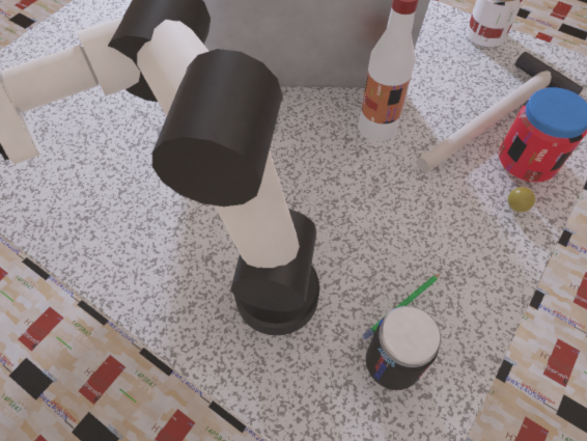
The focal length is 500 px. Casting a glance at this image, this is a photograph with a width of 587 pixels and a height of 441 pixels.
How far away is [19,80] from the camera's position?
436 millimetres

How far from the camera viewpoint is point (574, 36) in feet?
6.71

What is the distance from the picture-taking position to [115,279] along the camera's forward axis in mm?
647

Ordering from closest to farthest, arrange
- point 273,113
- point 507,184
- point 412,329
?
point 273,113 → point 412,329 → point 507,184

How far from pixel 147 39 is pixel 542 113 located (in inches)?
19.88

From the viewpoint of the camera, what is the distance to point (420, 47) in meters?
0.89

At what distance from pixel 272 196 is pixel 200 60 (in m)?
0.12

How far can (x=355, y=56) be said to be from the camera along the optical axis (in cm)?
76.3

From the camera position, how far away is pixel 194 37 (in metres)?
0.44

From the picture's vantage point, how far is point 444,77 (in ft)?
2.79

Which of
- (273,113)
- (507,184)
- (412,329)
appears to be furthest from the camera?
(507,184)

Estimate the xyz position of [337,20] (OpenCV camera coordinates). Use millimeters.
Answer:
(62, -280, 696)

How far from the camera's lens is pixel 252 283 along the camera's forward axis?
1.663ft

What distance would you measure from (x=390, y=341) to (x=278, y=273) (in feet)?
0.43

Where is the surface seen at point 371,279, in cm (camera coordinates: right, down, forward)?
(10.2, 7.7, 65.1)

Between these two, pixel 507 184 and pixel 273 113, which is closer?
pixel 273 113

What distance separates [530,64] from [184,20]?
0.62 m

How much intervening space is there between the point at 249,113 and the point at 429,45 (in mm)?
654

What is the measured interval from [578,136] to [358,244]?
31.6 centimetres

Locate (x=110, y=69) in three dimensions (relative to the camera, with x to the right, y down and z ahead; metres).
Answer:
(-0.168, -0.139, 0.451)

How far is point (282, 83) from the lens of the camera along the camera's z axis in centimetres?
82.6

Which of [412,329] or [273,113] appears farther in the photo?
[412,329]
